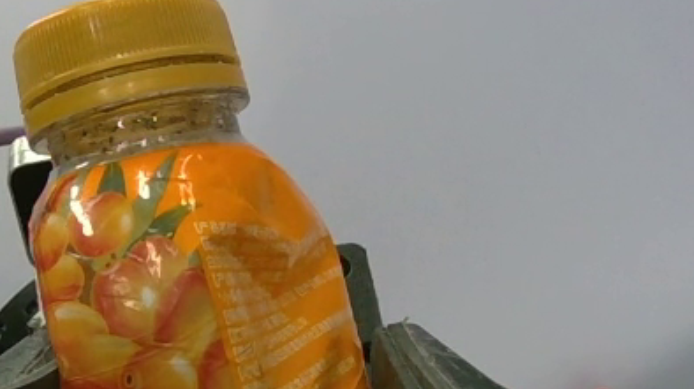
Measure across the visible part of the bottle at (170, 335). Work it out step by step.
Physical span ≈ 4.7 cm
Edges: (53, 349), (351, 315)
Span in pixels = √((351 - 53)² + (349 - 315)²) = 300 px
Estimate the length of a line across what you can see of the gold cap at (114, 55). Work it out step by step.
Physical span ≈ 3.6 cm
Edges: (18, 79), (228, 28)
Span in pixels = √((228 - 18)² + (79 - 28)²) = 216 px
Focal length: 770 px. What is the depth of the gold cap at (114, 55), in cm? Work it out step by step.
Distance from the camera = focal length · physical span / span in pixels = 770 · 3.6 / 216 = 12.8 cm
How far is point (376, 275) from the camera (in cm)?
75.5
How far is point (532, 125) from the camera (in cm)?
74.7
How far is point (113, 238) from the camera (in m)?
0.111
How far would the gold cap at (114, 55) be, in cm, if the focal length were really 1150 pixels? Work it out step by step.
Distance from the camera = focal length · physical span / span in pixels = 1150 · 3.6 / 216 = 19.2 cm
